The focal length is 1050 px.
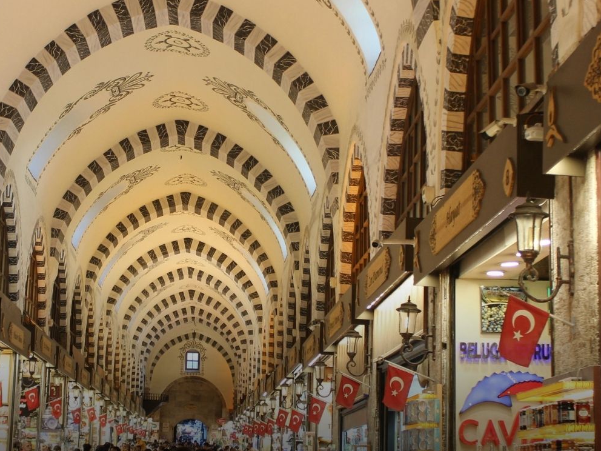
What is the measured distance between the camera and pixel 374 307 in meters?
10.5

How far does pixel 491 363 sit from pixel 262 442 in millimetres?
20694

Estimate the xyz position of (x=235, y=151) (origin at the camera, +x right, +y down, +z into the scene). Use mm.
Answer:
(-1087, -1239, 17652)

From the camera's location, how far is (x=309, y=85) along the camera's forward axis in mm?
12956

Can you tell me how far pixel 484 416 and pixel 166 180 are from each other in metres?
14.3

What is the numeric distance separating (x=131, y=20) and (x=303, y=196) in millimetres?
4781

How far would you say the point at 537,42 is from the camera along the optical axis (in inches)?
241

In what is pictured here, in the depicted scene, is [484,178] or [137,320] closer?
[484,178]

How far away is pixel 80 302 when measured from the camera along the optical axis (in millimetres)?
21541

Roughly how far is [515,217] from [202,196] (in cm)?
1686

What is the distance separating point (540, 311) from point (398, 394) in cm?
314

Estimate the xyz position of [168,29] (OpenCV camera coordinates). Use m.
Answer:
(-1.74, -2.59, 13.77)

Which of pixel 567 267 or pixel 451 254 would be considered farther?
pixel 451 254

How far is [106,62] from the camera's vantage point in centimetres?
1402

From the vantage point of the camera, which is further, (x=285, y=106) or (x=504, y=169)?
(x=285, y=106)

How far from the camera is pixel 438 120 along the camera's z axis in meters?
7.94

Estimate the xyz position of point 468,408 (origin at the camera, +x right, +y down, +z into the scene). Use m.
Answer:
(1.14, 1.25, 7.29)

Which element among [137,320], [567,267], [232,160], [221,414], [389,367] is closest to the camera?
[567,267]

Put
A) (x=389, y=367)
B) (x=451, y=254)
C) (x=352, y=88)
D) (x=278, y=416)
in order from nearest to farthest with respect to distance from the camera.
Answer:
(x=451, y=254)
(x=389, y=367)
(x=352, y=88)
(x=278, y=416)

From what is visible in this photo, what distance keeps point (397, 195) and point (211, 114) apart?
23.8ft

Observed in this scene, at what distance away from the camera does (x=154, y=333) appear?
133ft

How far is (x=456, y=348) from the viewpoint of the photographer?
739cm

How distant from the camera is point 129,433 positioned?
3677 centimetres
